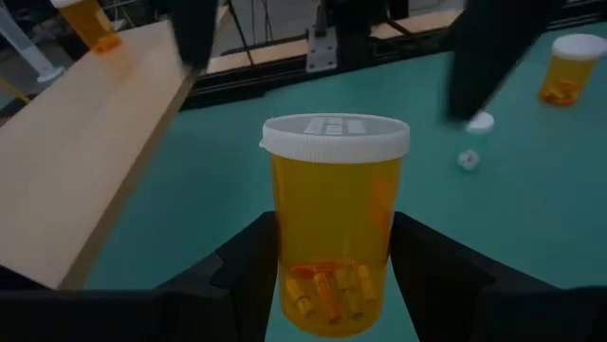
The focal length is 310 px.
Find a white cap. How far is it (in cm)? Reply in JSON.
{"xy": [315, 138], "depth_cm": 7.8}
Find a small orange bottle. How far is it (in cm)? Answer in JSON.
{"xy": [82, 13], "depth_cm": 36.5}
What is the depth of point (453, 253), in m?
0.072
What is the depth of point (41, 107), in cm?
31.4
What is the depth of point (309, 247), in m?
0.091
